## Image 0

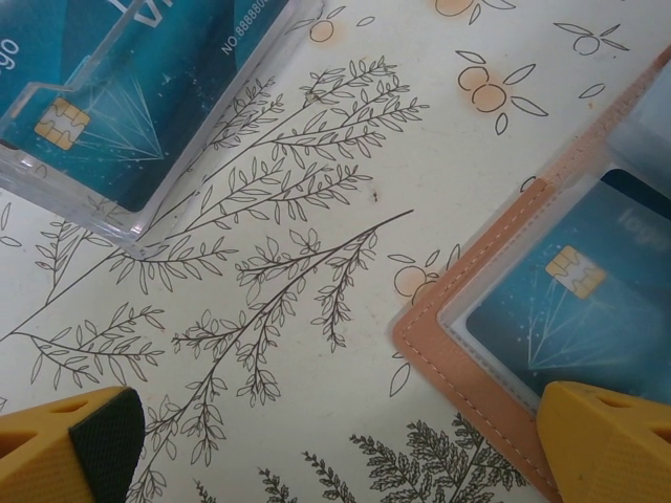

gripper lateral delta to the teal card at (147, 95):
2.1 inches left.
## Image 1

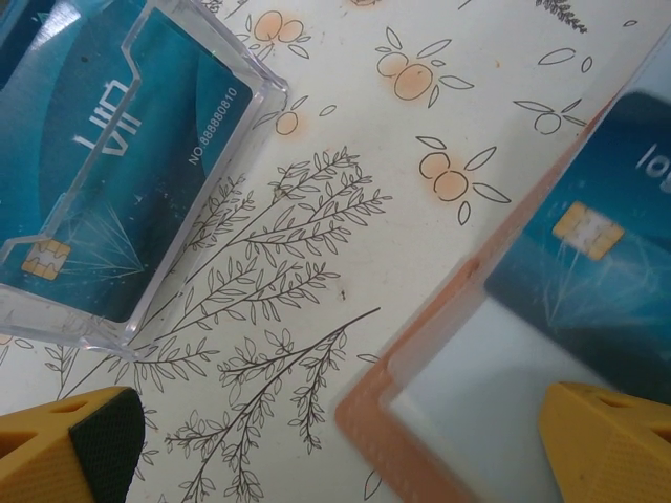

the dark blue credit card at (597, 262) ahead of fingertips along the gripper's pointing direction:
0.6 inches.
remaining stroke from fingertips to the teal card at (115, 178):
1.8 inches.
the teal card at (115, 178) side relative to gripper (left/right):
Left.
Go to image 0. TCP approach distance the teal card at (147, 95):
2.0 inches.
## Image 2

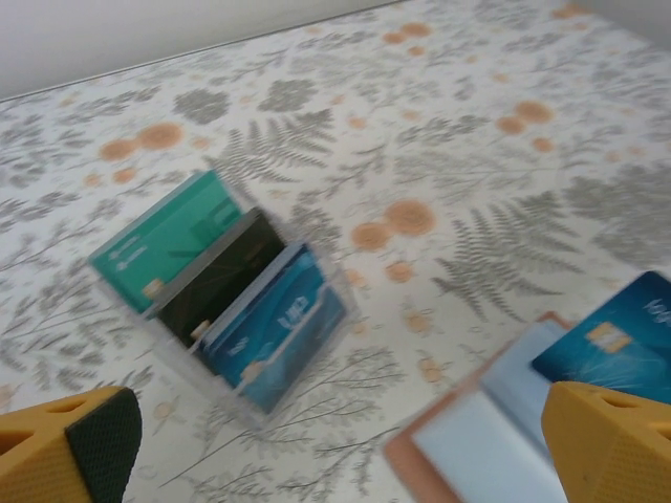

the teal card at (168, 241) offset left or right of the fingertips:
3.9 inches left.
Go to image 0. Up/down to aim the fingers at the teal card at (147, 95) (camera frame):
Up.
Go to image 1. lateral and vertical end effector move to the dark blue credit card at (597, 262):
2.4 inches right; 1.1 inches up.
